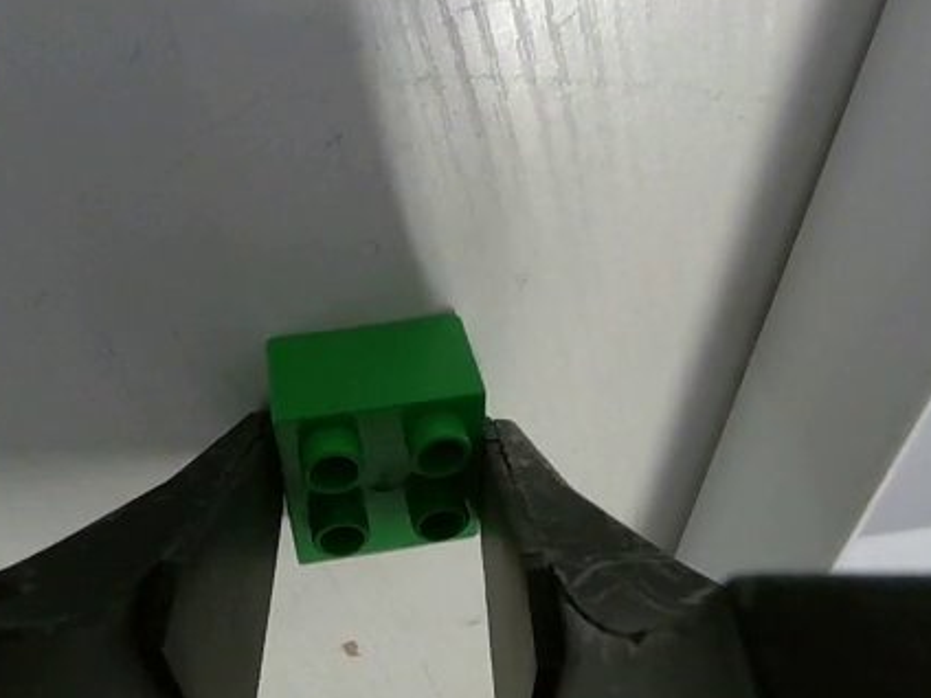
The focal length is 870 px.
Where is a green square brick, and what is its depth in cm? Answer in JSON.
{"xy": [380, 402], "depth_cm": 12.7}
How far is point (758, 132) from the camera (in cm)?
13.1
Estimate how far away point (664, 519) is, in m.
0.191
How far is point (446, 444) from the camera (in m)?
0.134
